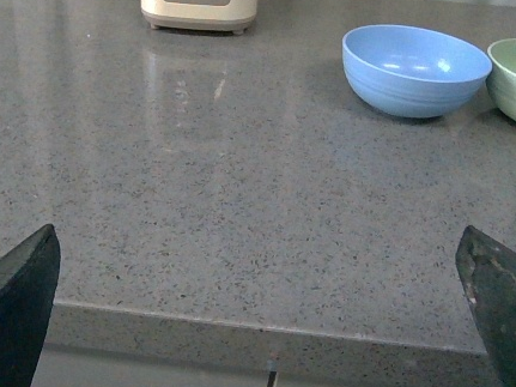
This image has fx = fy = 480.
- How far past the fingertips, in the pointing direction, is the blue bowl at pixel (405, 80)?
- Approx. 28.8 cm
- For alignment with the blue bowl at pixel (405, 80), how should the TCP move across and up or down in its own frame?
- Right by 15.3 cm; down by 8.3 cm
